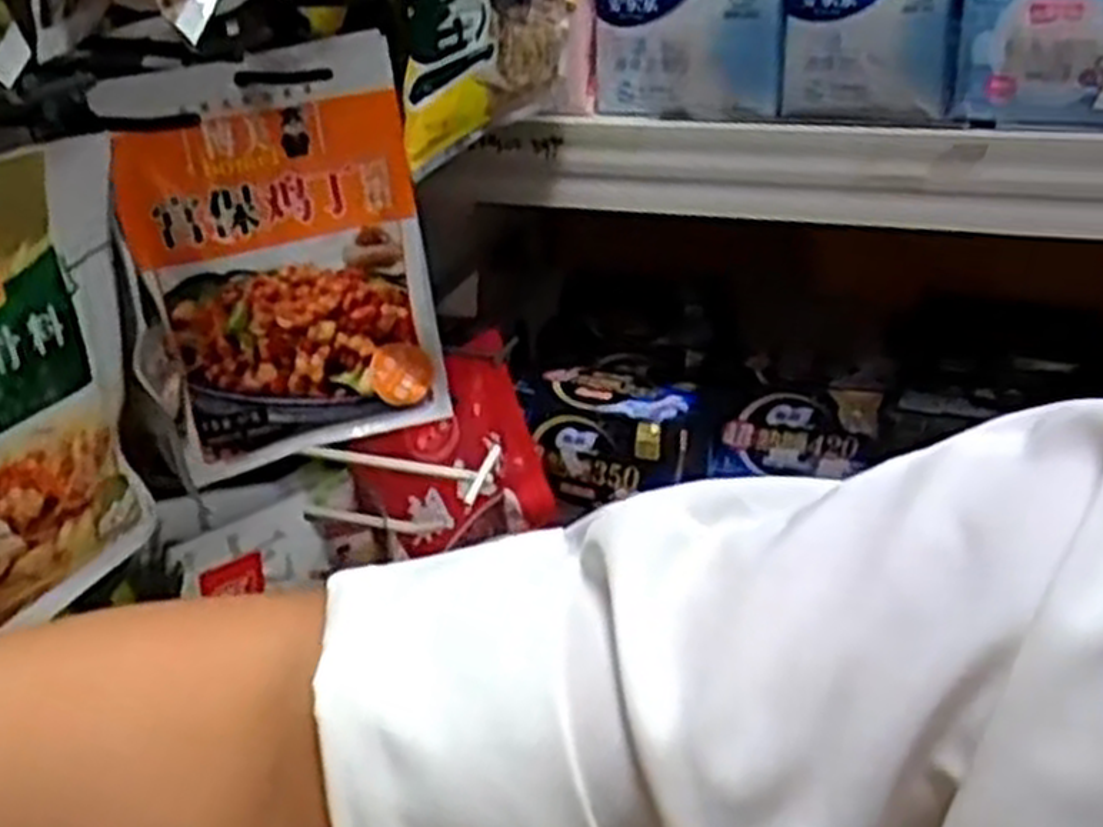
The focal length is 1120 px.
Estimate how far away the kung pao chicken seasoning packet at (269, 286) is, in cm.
56.6
